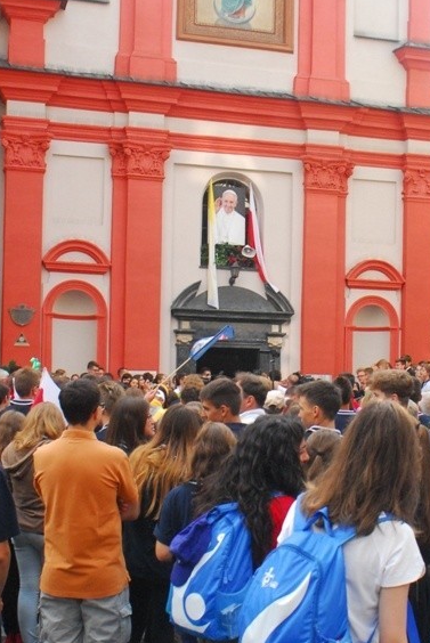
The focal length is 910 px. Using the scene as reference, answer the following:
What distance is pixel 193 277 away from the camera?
2329 cm

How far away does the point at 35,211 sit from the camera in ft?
72.6

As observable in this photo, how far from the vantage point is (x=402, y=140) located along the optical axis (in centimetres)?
2508

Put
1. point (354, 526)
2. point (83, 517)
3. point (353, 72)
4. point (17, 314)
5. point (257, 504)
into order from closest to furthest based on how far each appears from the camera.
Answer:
1. point (354, 526)
2. point (257, 504)
3. point (83, 517)
4. point (17, 314)
5. point (353, 72)

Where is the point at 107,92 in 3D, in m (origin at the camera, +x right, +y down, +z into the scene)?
(-2.60, -5.52, 22.93)

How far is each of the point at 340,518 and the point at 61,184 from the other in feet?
68.3

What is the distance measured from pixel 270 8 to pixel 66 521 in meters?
21.7

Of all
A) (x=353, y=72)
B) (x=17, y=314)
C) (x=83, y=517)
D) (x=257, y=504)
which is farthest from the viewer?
(x=353, y=72)

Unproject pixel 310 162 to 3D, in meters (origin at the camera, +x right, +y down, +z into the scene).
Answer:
(2.48, -4.07, 24.03)

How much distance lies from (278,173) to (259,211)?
1101 mm

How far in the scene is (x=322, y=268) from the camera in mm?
23782

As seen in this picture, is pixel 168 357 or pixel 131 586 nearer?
pixel 131 586

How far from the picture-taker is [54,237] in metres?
22.6

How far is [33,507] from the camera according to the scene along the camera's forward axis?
6.30 m

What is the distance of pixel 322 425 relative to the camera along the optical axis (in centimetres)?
579

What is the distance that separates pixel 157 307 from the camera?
74.3ft

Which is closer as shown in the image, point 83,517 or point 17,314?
point 83,517

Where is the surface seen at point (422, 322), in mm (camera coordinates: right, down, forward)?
(5573, 27, 24555)

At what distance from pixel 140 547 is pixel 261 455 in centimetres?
195

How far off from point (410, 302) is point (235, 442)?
68.1 ft

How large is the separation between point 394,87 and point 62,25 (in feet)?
28.8

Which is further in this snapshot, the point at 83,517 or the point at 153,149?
the point at 153,149

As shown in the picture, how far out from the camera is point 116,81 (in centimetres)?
2263
